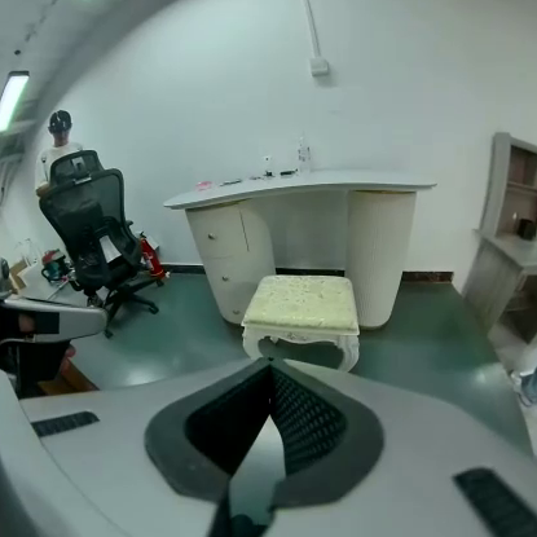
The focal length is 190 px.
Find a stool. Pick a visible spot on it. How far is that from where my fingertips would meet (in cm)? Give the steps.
Where the fingertips would meet: at (257, 356), depth ~ 10.7 cm
Stool: at (302, 303), depth ~ 58.7 cm
Forward = object depth - fingertip depth = 58.7 - 10.7 = 48.0 cm
Right of the fingertips ~ 10.7 cm
Down from the fingertips ~ 6.5 cm
Total distance = sqrt(forward**2 + right**2 + down**2) = sqrt(48.0**2 + 10.7**2 + 6.5**2) = 49.6 cm
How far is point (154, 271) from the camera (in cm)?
165.5
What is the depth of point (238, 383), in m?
0.081
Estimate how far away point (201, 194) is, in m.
0.790
